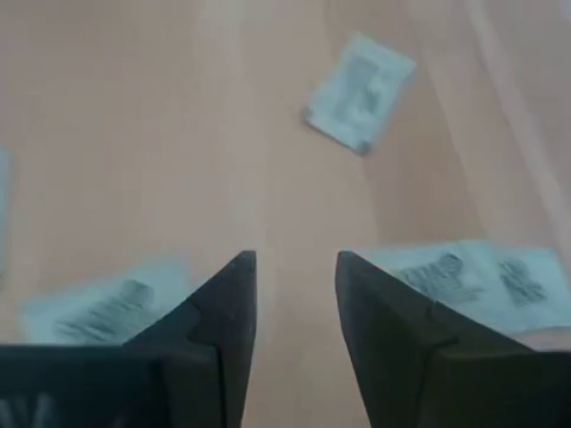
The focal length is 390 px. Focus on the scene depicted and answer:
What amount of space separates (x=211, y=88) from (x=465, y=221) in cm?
13.3

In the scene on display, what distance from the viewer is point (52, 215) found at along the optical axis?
152mm

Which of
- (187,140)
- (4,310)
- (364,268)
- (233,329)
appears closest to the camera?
(233,329)

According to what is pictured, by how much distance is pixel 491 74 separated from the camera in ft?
0.702

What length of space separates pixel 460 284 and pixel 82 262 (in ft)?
0.516

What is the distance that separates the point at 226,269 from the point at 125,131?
0.109 metres

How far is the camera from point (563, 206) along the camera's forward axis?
0.193 m

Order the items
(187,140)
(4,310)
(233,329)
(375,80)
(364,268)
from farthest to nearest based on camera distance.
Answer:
(375,80), (187,140), (4,310), (364,268), (233,329)

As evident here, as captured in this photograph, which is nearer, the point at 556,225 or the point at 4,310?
the point at 4,310

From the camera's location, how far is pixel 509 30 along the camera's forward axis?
0.744 ft

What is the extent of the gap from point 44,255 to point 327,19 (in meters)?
0.181

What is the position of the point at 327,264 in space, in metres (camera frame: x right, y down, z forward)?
(0.017, 0.021, 0.164)

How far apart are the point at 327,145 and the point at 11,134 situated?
14.3 centimetres

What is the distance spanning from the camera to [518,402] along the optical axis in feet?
0.147

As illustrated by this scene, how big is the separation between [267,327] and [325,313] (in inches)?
0.96

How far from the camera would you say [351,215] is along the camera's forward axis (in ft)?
0.569

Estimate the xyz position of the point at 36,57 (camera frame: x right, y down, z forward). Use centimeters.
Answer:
(-12.0, -7.5, 17.5)

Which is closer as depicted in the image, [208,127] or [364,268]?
[364,268]

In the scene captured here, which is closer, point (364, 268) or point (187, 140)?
point (364, 268)

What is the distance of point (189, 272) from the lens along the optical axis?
154 mm

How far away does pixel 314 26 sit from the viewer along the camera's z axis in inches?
8.13

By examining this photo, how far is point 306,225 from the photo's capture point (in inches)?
6.63

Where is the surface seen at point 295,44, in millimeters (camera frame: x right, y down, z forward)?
(5, -88, 201)
